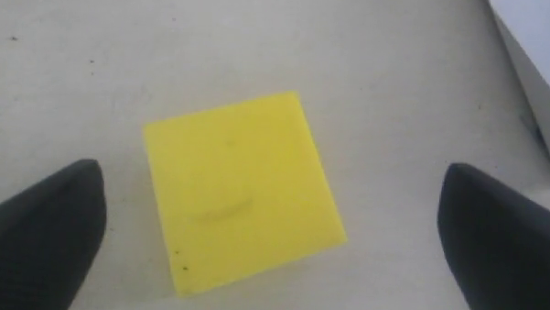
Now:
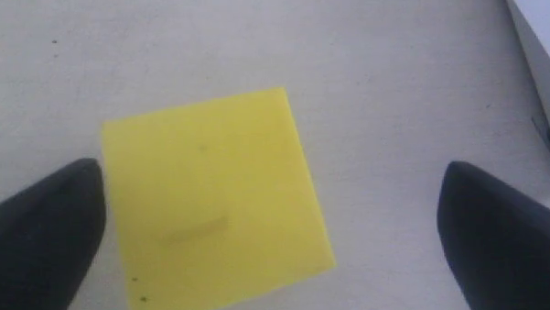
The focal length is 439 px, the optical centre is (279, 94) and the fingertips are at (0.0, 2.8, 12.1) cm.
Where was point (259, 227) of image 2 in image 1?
[279, 208]
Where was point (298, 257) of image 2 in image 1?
[314, 231]
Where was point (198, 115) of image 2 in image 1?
[223, 116]
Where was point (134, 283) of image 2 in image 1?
[176, 256]
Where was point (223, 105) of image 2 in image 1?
[244, 107]
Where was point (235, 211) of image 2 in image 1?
[258, 194]
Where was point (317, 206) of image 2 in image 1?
[328, 189]
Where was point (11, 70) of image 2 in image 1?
[54, 86]
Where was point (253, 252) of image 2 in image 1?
[275, 228]
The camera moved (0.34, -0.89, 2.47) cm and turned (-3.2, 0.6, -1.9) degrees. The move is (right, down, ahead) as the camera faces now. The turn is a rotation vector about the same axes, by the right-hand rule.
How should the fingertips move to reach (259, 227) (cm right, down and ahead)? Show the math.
Same point in image 1: (279, 208)
Lens distortion: small
Corrected for the turn = (279, 208) rotated by (3.2, -0.6, 1.9) degrees = (271, 182)
Shift in y = 182 - 227 = -45 px
Pixels from centre = 182 - 94 = 88 px
Depth = (focal length * move down - pixels from centre * move ahead) / shift = (439 * (-0.89) - 88 * 2.47) / (-45) = (-390.71 - 217.36) / (-45) = -608.07 / (-45) = 13.5 cm
Right of the camera = (x - centre x) * depth / focal length = (259 - 279) * 13.5 / 439 = -0.6 cm
Down from the camera = (y - centre y) * depth / focal length = (227 - 94) * 13.5 / 439 = 4.1 cm
Offset = (right, down, depth) - fingertips = (-0.6, 4.1, 13.5) - (0.0, 2.8, 12.1) = (-0.6, 1.3, 1.4) cm
Between the fingers? maybe
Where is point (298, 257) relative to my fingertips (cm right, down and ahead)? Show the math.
Same point in image 1: (314, 231)
Lens distortion: small
Corrected for the turn = (314, 231) rotated by (3.2, -0.6, 1.9) degrees = (305, 205)
Shift in y = 205 - 257 = -52 px
Pixels from centre = 205 - 94 = 111 px
Depth = (focal length * move down - pixels from centre * move ahead) / shift = (439 * (-0.89) - 111 * 2.47) / (-52) = (-390.71 - 274.17) / (-52) = -664.88 / (-52) = 12.8 cm
Right of the camera = (x - centre x) * depth / focal length = (298 - 279) * 12.8 / 439 = 0.6 cm
Down from the camera = (y - centre y) * depth / focal length = (257 - 94) * 12.8 / 439 = 4.8 cm
Offset = (right, down, depth) - fingertips = (0.6, 4.8, 12.8) - (0.0, 2.8, 12.1) = (0.6, 2.0, 0.7) cm
Between the fingers? no
